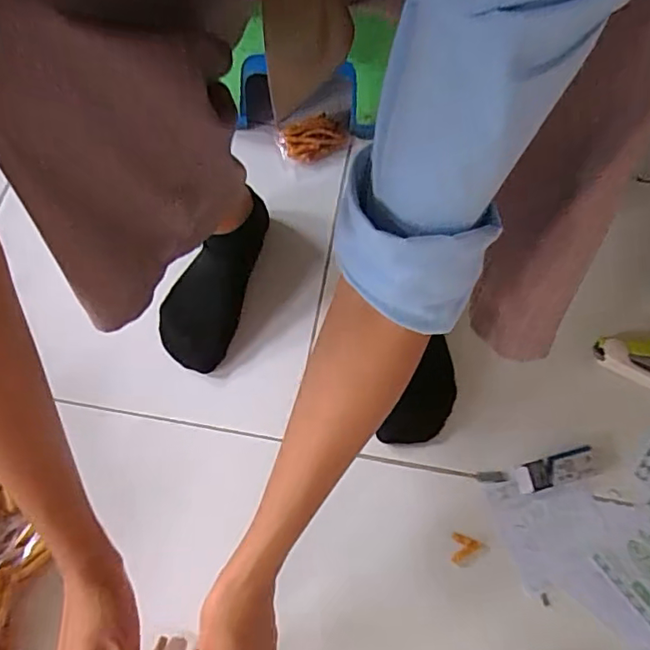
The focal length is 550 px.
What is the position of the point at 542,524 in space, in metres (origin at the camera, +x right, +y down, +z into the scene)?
(0.209, 0.191, 0.524)

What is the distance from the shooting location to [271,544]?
1.132 feet

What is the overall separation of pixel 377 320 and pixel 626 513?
398 mm

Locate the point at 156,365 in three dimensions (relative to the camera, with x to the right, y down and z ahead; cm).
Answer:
(-17.4, 4.2, 56.4)

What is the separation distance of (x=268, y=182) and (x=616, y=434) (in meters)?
0.478

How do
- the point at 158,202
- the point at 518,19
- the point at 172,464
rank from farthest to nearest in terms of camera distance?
the point at 172,464, the point at 158,202, the point at 518,19

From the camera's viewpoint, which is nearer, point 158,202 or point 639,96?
point 639,96

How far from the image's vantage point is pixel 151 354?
566 mm

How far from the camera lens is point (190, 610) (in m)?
0.483

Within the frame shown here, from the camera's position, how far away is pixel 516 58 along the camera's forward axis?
0.654ft

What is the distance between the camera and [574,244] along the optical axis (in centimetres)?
28.9

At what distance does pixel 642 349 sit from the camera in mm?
584

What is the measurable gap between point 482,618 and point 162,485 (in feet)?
1.040

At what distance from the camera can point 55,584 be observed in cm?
52.1

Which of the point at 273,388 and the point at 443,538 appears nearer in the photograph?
the point at 443,538

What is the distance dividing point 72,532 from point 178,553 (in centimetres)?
16.0

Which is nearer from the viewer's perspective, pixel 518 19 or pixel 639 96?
pixel 518 19

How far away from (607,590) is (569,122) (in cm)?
44.0

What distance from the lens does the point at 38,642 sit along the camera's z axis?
1.635 feet

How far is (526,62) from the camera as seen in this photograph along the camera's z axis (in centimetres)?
20.3

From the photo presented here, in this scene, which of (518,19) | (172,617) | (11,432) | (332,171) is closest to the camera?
(518,19)

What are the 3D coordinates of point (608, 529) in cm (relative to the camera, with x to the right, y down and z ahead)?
(27.3, 19.6, 52.5)

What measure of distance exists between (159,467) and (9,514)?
0.141 m
